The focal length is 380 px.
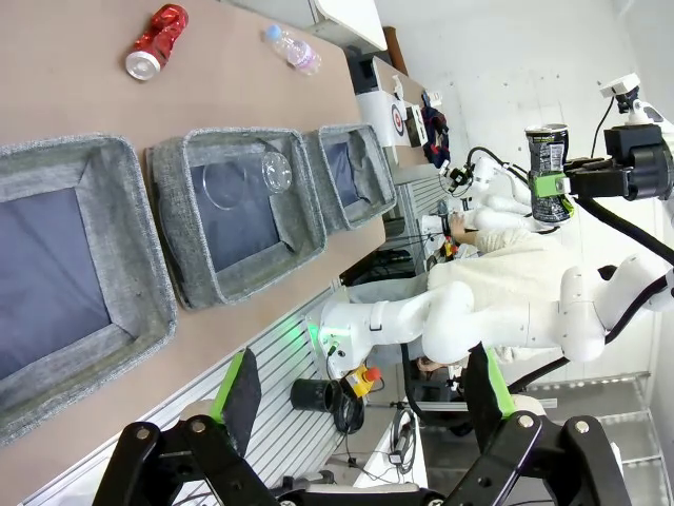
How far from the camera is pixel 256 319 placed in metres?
0.61

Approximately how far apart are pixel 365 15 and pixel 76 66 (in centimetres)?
125.6

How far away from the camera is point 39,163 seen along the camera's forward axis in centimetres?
29.4

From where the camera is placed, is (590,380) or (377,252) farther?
(590,380)

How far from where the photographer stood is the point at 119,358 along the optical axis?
0.34m

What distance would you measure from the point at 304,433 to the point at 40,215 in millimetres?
810

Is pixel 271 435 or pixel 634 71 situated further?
pixel 634 71

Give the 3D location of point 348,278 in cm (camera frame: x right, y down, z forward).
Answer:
(4.6, 12.1, 237.9)

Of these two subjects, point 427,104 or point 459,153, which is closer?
point 427,104

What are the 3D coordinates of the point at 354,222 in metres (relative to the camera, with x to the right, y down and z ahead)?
(0.029, -0.078, 0.815)

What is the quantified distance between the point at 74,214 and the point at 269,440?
649mm

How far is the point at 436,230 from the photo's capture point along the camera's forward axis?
79.42 inches

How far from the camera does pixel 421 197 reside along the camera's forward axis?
2.11 metres

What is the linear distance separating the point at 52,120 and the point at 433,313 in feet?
2.70

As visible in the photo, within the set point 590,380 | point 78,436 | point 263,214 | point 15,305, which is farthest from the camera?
point 590,380

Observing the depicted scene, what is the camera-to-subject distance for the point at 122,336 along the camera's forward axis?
379 millimetres

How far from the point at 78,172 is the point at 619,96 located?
62.2cm

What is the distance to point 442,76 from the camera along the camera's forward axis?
3183 mm

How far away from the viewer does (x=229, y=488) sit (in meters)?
0.08

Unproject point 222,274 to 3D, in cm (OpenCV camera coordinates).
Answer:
(-17.5, 2.3, 54.8)

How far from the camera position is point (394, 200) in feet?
3.16

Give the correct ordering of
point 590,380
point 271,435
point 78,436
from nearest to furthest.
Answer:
point 78,436 → point 271,435 → point 590,380

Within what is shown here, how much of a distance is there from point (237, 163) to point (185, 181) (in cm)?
19.9
